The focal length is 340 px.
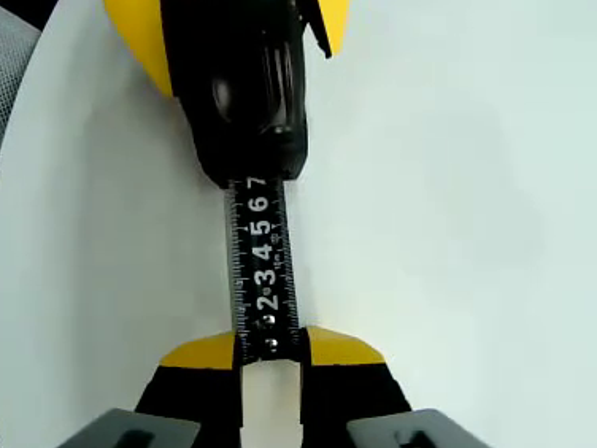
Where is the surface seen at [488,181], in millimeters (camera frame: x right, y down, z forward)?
(95, -18, 148)

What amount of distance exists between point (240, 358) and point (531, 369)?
0.450 ft

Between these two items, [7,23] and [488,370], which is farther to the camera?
[7,23]

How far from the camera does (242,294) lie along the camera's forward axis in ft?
0.405

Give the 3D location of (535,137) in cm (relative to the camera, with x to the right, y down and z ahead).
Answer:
(13.8, -4.4, 15.4)

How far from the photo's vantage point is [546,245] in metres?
0.139

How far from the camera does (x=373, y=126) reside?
0.511 ft

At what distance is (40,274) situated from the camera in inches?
5.43

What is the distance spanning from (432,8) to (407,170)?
0.127 m

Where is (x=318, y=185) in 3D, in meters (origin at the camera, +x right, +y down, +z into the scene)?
(0.009, -0.017, 0.149)

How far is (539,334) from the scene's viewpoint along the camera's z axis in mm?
129

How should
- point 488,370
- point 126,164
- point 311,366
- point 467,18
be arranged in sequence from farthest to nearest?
point 467,18, point 126,164, point 488,370, point 311,366

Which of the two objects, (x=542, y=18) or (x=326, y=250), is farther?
(x=542, y=18)

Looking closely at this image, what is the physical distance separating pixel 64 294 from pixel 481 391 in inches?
7.97

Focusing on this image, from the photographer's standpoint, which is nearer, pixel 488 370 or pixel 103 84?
pixel 488 370

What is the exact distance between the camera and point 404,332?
0.132 meters

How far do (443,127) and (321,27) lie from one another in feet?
0.270

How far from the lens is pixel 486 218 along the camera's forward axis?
0.471ft

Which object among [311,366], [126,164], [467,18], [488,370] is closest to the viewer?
[311,366]

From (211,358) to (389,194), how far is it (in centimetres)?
10.1

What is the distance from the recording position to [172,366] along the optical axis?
0.274ft

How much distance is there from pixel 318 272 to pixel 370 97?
9.1cm

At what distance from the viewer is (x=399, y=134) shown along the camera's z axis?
155mm
